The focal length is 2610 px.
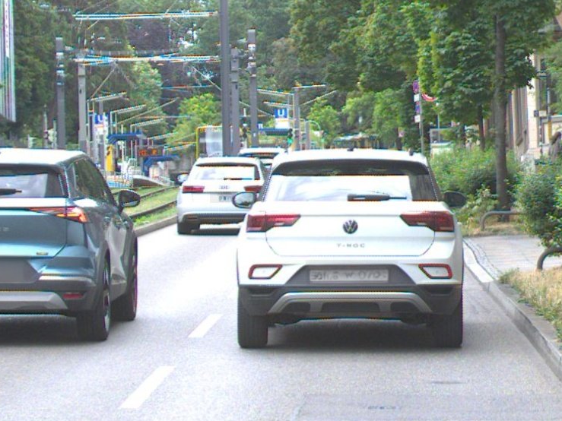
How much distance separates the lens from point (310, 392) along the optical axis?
16.6 metres

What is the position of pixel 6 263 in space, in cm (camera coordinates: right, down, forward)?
(-209, 40, 1998)

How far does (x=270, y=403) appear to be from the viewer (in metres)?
16.0

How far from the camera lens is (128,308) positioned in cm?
2317

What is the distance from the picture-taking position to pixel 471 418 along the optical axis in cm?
1504

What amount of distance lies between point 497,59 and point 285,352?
29106mm

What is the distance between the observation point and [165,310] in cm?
2533

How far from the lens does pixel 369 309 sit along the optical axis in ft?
63.3

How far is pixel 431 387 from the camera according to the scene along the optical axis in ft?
55.9

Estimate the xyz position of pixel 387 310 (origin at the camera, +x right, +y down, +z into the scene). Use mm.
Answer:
(792, 736, 19334)

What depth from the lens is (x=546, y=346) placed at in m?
20.5

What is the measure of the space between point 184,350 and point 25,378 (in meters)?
2.53

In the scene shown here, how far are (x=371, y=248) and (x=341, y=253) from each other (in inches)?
9.1

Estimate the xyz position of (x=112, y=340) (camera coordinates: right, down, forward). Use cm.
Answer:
(-132, 102, 2058)

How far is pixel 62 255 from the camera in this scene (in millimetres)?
20004
